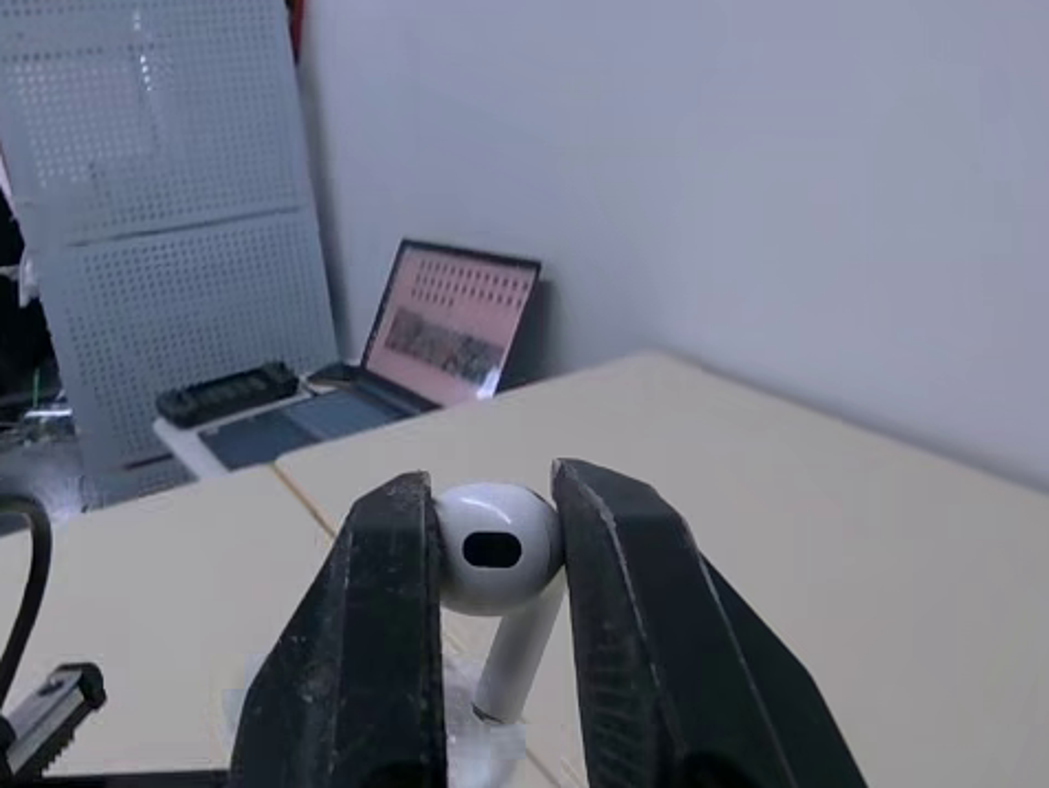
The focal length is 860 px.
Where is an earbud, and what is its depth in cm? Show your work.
Position in the image: (500, 529)
Endpoints: (495, 484), (505, 613)
Size in pixels = √((505 - 495)² + (613 - 484)²) = 129 px
True size ≈ 1.4 cm
Depth = focal length × true size / size in pixels = 860 × 1.4 / 129 = 9.3 cm
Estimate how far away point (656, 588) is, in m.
0.07
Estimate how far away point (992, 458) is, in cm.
58.4
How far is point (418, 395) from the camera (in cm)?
107.4
